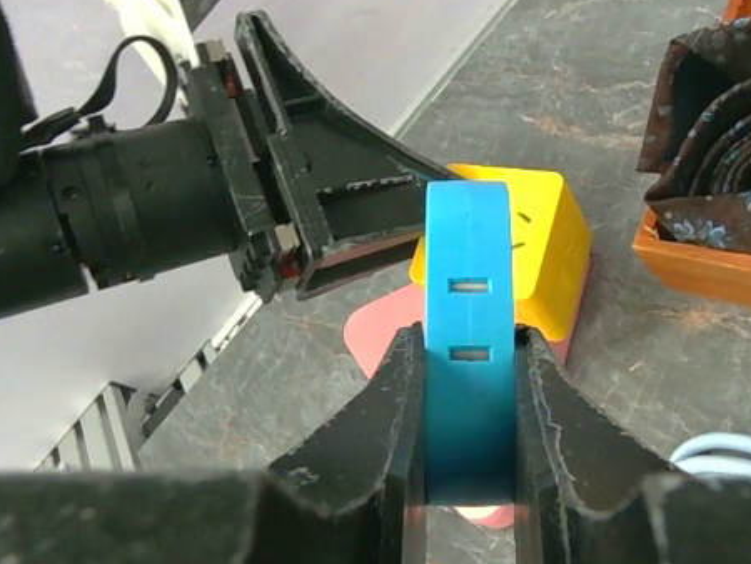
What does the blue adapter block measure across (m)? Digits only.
0.015
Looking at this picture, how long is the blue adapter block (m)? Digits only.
0.060
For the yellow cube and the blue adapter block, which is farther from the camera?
yellow cube
